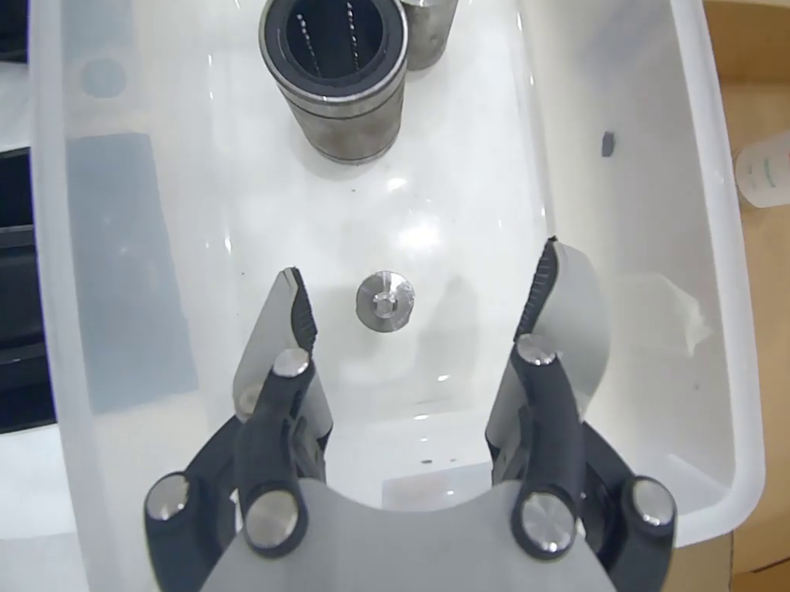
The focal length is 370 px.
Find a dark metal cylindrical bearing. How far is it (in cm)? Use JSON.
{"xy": [334, 35], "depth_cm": 14.4}
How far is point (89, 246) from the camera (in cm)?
10.2
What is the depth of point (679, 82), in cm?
10.8
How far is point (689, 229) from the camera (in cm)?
11.3
